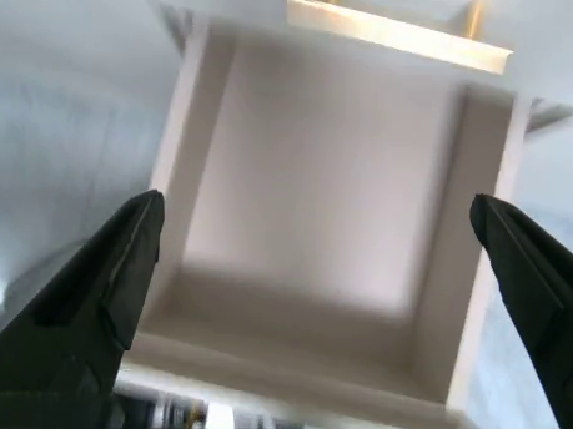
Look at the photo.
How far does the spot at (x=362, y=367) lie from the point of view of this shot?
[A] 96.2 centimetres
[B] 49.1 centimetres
[B]

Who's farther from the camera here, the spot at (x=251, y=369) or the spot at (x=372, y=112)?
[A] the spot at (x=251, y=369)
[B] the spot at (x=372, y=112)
[B]

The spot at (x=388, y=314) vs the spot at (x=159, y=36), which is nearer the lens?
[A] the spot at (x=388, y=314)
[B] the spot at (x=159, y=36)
[B]

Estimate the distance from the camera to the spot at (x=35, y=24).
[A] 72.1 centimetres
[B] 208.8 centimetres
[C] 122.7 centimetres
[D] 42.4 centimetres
[D]

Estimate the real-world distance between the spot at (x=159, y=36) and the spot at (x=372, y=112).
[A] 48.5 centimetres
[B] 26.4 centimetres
[B]

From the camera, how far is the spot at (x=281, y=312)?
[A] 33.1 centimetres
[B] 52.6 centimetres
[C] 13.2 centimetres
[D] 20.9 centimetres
[B]

